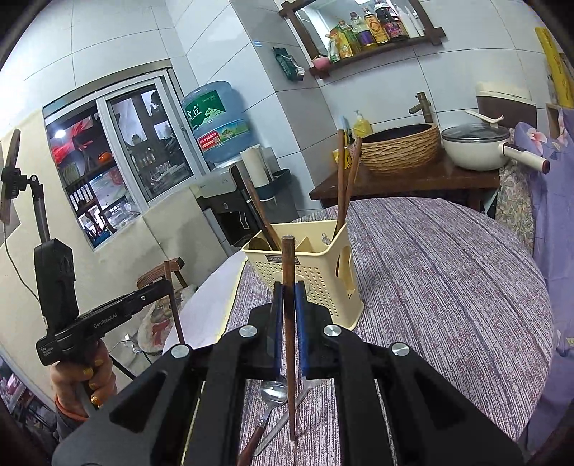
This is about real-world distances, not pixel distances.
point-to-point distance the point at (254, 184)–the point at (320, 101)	622mm
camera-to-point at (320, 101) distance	1050mm
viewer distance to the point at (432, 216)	436mm
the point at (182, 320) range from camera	465mm
